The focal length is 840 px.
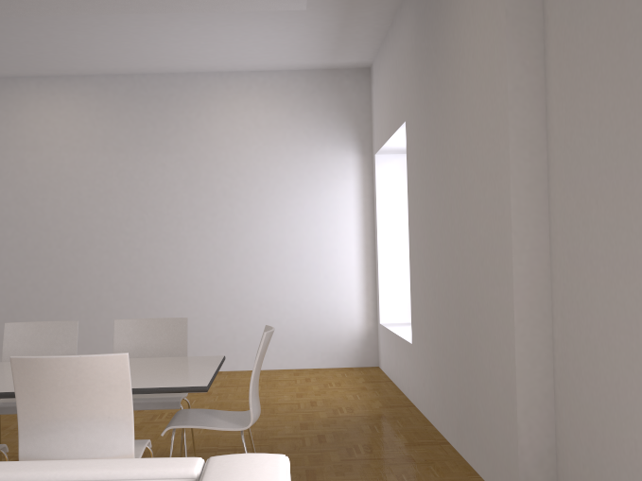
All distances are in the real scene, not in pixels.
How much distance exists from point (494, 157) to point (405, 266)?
209 inches

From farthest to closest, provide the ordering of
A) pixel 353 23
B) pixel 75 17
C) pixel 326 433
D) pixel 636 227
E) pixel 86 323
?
pixel 86 323
pixel 353 23
pixel 75 17
pixel 326 433
pixel 636 227

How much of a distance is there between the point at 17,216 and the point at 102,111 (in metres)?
1.57

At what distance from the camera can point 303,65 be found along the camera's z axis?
380 inches

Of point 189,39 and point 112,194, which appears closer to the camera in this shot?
point 189,39

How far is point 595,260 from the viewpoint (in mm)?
3509

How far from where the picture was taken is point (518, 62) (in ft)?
13.5

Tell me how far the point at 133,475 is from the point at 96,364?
1669mm

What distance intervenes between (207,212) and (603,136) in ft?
22.4

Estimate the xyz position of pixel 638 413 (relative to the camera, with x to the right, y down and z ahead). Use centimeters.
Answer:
(117, 64, 312)

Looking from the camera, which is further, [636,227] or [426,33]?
[426,33]

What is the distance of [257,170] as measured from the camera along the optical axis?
9797mm

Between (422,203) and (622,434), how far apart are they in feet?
11.5

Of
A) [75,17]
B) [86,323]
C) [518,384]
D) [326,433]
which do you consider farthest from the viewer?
[86,323]

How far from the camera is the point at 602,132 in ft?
11.1

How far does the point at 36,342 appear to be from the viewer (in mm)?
5298

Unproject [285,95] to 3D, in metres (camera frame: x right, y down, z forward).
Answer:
(-0.42, -1.69, 9.83)

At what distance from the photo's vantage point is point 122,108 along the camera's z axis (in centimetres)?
973

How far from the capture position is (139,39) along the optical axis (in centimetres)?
826

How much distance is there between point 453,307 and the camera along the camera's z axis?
5.50 meters

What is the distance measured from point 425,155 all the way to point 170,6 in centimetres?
234

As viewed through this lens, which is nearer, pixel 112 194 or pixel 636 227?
pixel 636 227

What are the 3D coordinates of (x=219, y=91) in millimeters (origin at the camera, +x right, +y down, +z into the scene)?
(-1184, -1745, 9792)
